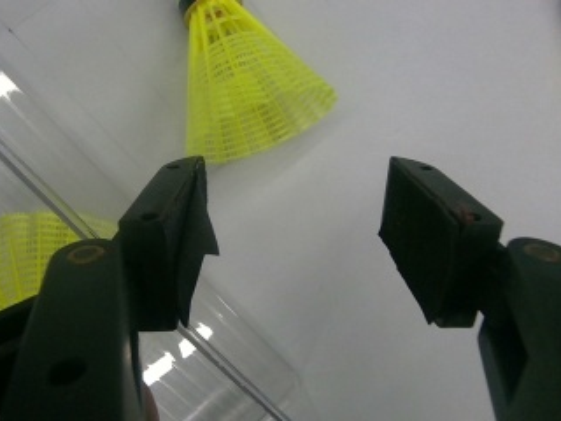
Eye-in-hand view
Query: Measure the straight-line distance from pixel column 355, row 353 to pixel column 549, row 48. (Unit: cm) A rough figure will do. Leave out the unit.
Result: 21
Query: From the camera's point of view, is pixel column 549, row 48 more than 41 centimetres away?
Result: Nope.
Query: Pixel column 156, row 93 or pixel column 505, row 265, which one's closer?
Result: pixel column 505, row 265
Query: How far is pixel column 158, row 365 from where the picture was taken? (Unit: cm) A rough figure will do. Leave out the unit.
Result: 19
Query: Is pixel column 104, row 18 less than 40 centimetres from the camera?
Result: Yep.
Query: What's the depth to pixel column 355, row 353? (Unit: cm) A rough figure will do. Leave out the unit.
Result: 22
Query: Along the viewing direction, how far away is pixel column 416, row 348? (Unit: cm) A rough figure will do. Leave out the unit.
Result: 22
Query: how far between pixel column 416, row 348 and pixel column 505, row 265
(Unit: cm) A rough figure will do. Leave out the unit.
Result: 17
